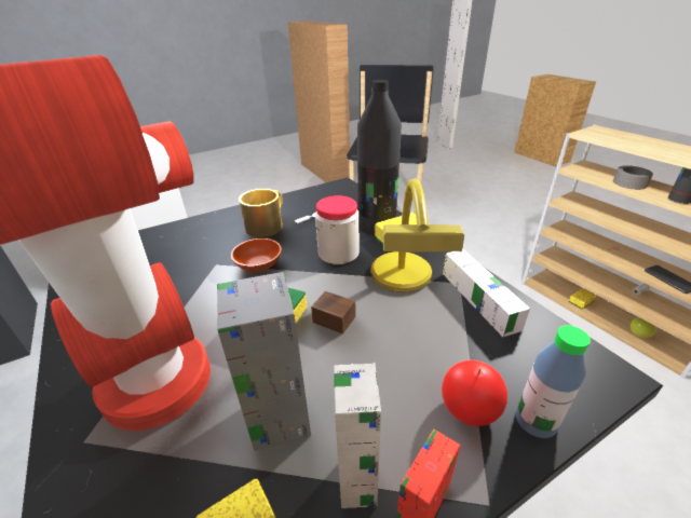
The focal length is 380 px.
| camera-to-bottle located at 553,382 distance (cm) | 41 |
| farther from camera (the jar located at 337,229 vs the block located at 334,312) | jar |
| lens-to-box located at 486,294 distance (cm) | 61 |
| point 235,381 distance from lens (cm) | 38 |
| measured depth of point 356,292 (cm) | 70 |
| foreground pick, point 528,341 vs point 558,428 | point 558,428 |
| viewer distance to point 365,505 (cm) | 40 |
